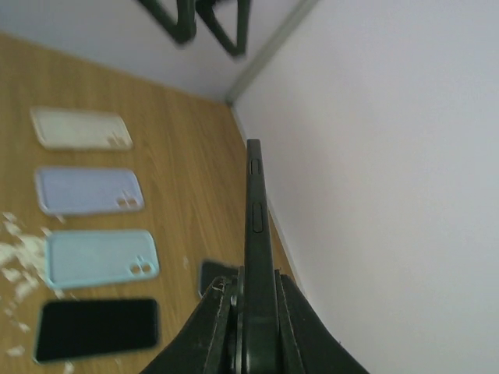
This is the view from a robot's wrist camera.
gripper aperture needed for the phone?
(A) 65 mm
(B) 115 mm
A
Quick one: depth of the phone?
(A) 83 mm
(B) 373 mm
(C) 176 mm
B
